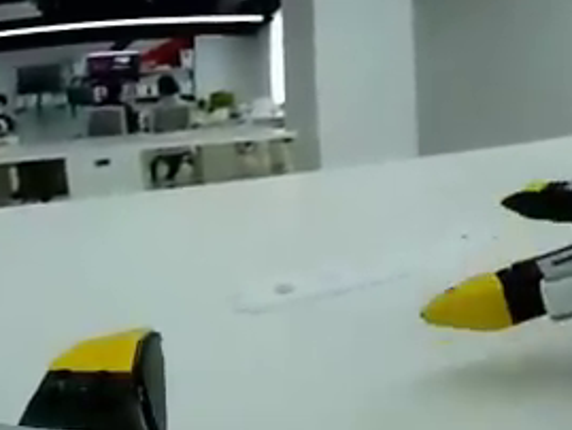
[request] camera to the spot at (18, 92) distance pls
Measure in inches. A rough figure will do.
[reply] 166 in
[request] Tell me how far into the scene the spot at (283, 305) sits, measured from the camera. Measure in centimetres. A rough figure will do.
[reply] 36 cm
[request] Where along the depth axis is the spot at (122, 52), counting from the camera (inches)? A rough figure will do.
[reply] 179 in
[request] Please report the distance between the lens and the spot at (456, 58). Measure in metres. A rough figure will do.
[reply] 3.21 m
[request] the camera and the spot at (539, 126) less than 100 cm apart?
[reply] no
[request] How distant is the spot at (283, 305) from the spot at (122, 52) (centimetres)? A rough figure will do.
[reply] 491 cm
